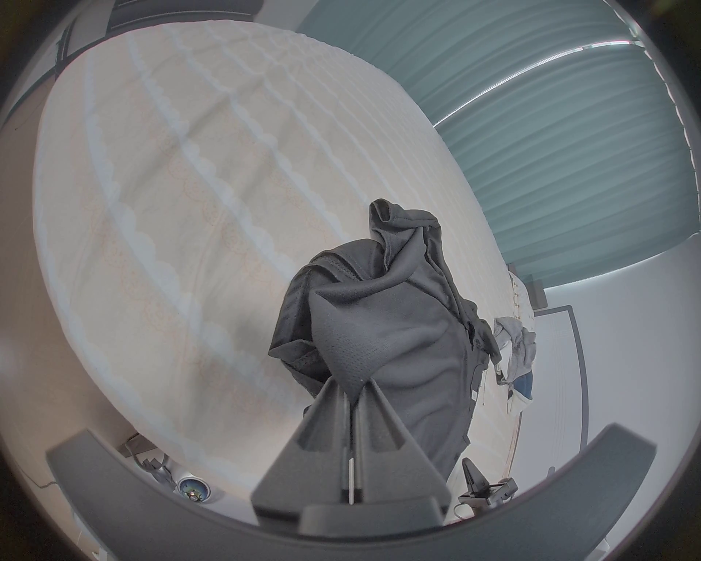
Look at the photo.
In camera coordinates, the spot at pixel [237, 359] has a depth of 0.112 meters.
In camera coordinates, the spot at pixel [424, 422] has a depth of 0.210 meters.
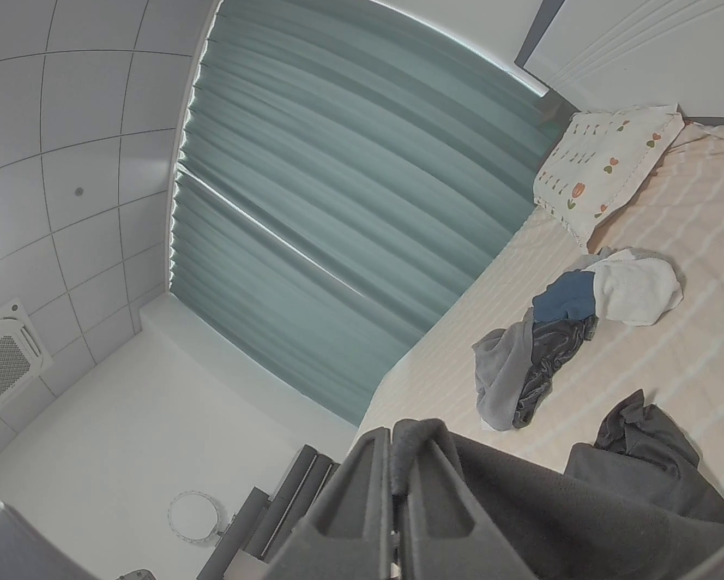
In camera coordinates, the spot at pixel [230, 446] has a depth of 2.625 meters.
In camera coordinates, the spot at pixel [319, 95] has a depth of 1.532 meters.
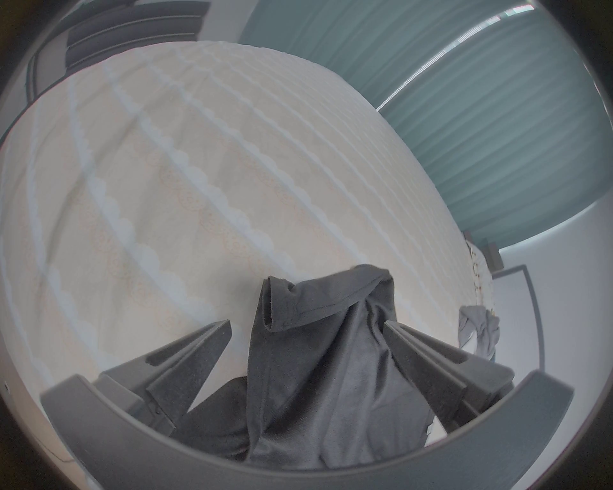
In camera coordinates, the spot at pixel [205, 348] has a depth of 0.064 meters.
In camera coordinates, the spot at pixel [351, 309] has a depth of 0.153 meters.
